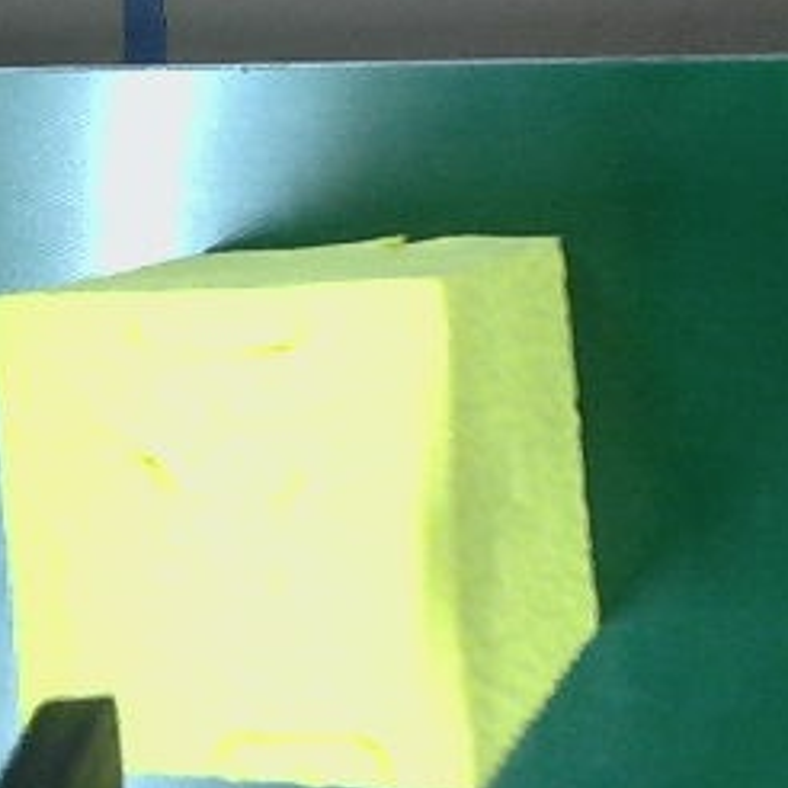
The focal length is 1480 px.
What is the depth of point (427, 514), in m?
0.17
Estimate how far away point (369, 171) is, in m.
0.23
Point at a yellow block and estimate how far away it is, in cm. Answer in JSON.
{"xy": [296, 466], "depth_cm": 17.5}
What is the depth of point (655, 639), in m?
0.22
